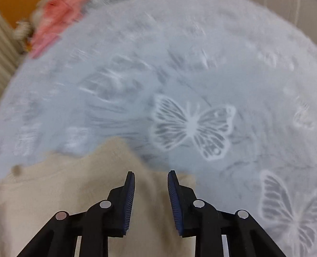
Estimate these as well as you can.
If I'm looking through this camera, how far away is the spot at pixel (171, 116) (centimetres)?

20.0 cm

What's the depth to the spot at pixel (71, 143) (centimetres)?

21.6 cm

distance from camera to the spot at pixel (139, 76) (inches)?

10.0 in

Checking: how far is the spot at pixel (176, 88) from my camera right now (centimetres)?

22.2 cm

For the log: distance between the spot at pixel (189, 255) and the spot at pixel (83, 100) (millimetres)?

298 mm

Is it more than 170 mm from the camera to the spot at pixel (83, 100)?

yes

